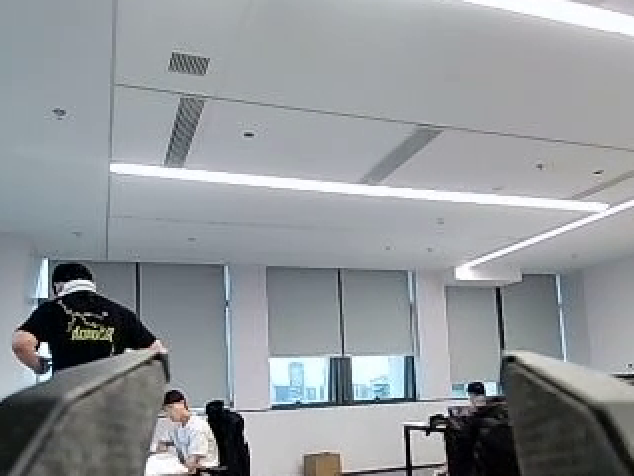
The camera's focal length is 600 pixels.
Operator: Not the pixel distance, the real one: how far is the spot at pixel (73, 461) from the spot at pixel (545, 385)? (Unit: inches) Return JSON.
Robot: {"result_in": 2.3}
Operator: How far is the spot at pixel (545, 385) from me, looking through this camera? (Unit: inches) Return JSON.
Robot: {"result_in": 3.0}
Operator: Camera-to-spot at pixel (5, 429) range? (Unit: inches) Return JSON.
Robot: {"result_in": 2.5}
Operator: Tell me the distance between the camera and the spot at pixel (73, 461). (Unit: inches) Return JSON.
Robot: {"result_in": 2.6}
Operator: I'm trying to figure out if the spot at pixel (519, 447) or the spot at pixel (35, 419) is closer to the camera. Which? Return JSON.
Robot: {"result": "spot at pixel (35, 419)"}
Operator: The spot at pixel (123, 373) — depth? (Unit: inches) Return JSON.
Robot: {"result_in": 3.2}
